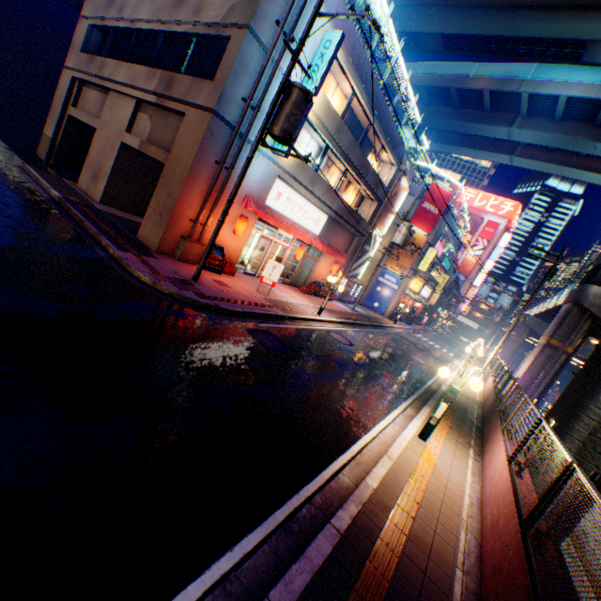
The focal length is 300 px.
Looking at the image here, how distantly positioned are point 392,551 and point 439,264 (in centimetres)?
3888

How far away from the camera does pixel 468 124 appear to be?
33844 mm

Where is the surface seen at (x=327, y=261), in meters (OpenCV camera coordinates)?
(2.00, -2.92, 22.50)

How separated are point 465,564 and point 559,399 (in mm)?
10243

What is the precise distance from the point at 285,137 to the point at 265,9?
534 cm

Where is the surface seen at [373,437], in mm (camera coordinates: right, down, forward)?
(1757, 3298, 7254)

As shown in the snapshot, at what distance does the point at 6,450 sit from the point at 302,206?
649 inches

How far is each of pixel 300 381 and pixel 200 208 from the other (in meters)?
8.36

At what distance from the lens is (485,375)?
23.9 meters

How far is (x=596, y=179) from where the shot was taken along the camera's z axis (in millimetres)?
31891

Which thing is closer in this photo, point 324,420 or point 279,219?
point 324,420

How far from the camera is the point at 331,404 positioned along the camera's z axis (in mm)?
7797

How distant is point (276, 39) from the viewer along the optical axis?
436 inches

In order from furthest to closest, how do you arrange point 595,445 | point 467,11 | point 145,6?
point 467,11
point 145,6
point 595,445

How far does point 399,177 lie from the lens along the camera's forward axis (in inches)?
931

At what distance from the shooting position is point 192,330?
7.84 metres

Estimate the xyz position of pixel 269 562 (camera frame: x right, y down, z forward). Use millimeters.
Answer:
(-355, 2958, 3387)

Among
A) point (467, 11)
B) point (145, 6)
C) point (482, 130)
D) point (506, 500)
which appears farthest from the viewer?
point (482, 130)

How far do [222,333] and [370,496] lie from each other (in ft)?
17.8

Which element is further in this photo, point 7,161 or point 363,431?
point 7,161

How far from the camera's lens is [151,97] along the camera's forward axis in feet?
43.7

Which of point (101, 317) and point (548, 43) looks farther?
point (548, 43)

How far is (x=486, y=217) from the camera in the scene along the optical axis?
7088 cm
